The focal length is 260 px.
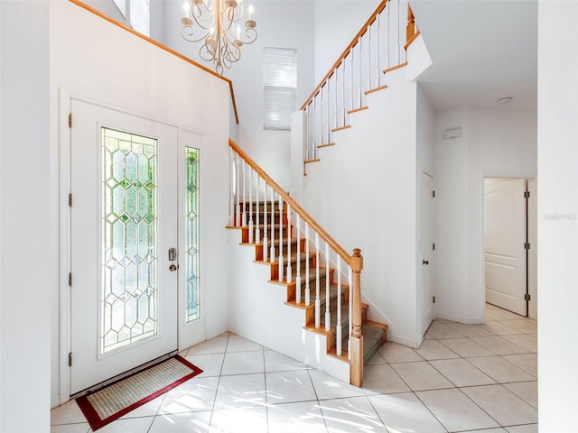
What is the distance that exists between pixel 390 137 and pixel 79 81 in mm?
2992

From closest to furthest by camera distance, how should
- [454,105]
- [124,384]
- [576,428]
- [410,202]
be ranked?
1. [576,428]
2. [124,384]
3. [410,202]
4. [454,105]

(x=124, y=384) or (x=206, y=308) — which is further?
(x=206, y=308)

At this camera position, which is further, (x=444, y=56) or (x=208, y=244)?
(x=208, y=244)

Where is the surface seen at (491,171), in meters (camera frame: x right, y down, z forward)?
(2.77, -0.61, 3.49)

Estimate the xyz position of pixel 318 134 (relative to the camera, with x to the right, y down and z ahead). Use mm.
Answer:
(501, -1394, 4363)

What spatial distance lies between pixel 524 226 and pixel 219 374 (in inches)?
174

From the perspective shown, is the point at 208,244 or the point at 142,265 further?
the point at 208,244

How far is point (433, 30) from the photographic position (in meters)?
2.02

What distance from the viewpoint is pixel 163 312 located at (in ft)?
8.24

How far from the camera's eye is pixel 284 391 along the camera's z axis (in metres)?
2.08

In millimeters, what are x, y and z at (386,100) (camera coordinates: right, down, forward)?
(1151, -1363, 3004)

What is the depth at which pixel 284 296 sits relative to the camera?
8.60ft

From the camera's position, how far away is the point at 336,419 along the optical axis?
1.81 metres

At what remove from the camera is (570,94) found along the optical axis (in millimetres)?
797

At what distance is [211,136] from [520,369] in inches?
155

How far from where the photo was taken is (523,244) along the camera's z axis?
3684 mm

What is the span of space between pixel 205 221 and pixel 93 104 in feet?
4.65

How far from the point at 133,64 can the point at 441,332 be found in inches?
174

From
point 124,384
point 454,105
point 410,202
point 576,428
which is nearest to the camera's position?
point 576,428

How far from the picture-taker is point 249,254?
291 centimetres

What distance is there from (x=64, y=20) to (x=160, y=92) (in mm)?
770

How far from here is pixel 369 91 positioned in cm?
313
